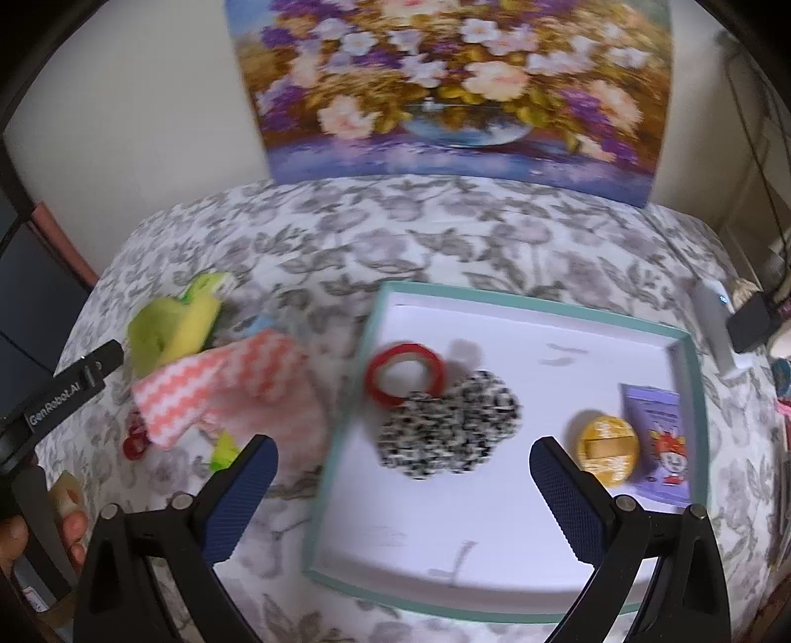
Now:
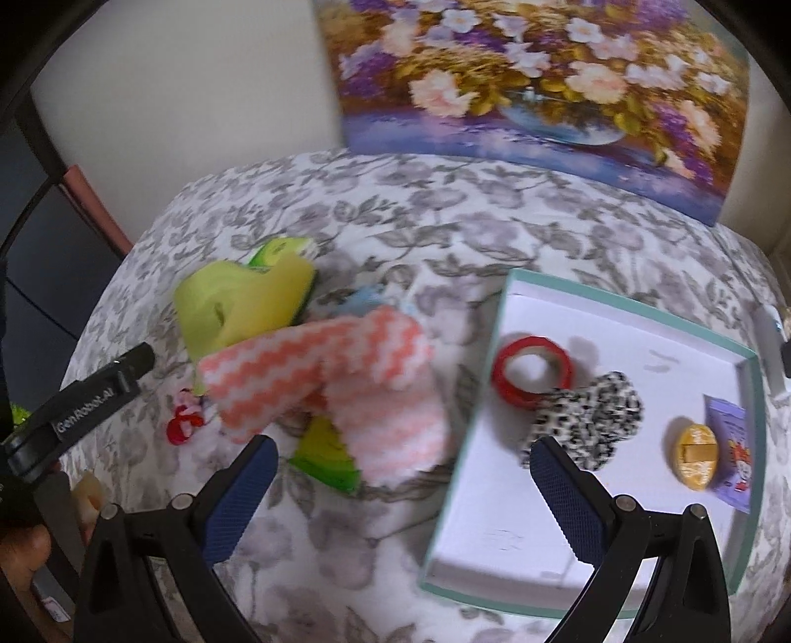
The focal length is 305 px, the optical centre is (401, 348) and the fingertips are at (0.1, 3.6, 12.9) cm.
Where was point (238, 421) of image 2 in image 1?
[158, 431]
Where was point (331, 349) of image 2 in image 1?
[217, 371]
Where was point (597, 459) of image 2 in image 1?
[464, 459]
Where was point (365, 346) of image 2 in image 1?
[239, 366]
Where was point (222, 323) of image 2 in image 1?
[160, 353]
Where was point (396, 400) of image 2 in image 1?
[278, 411]
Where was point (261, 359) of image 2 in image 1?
[171, 381]
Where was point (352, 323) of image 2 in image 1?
[234, 347]
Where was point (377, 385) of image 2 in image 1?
[254, 398]
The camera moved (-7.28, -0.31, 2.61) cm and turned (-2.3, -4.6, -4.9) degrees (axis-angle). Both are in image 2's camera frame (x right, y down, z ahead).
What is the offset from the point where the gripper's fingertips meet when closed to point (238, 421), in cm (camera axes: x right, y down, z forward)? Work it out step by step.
Match in image 1: (158, 431)
Lens distortion: too large to triangulate
Estimated depth ≈ 14.8 cm
Right of the camera ≈ -9.0 cm
Down from the camera ≈ 4.1 cm
Offset = (right, down, depth) - fingertips = (-9.0, 4.1, 14.8) - (0.1, 3.6, 12.9) = (-9.1, 0.5, 1.9) cm
Would closing now pinch that exact spot? no
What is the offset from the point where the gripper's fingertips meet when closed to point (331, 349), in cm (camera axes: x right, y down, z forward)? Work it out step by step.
Match in image 1: (217, 371)
Lens distortion: too large to triangulate
Estimated depth ≈ 16.7 cm
Right of the camera = (x - centre x) * depth / focal length = (331 - 401) * 16.7 / 305 = -3.8 cm
Down from the camera = (y - centre y) * depth / focal length = (349 - 348) * 16.7 / 305 = 0.1 cm
Offset = (right, down, depth) - fingertips = (-3.8, 0.1, 16.7) - (0.1, 3.6, 12.9) = (-3.9, -3.5, 3.8) cm
Would closing now pinch that exact spot? no
